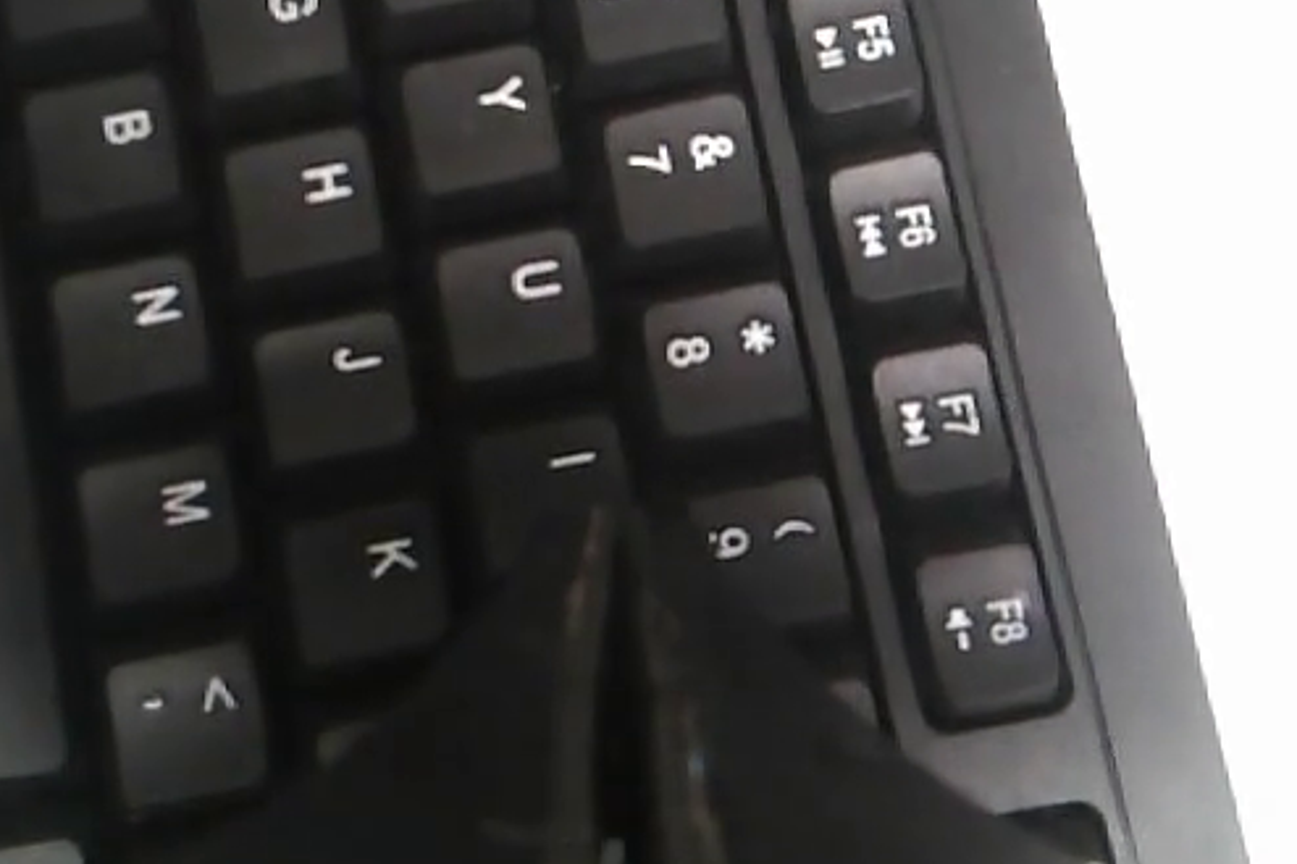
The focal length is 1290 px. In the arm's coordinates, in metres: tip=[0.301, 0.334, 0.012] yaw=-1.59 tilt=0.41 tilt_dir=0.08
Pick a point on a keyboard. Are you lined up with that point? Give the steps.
Keyboard: pixel (389, 143)
Spot straight below the gripper: (618, 660)
Gap right in the picture ≈ -0.024 m
Gap up in the picture ≈ 0.051 m
Picture right, in the arm's axes = (cos(yaw), sin(yaw)) = (cos(-1.59), sin(-1.59)) = (-0.019, -1.000)
Picture up, in the arm's axes = (-sin(yaw), cos(yaw)) = (1.000, -0.019)
Move = gap right · picture right + gap up · picture up = -0.024 · (-0.019, -1.000) + 0.051 · (1.000, -0.019) = (0.051, 0.023) m
Target = tip + move = (0.301, 0.334) + (0.051, 0.023) = (0.352, 0.357) m
Distance to move = √(0.051² + 0.023²) = 0.056 m
Lined up (within 0.02 m)? 0.056 ≥ 0.02, so no
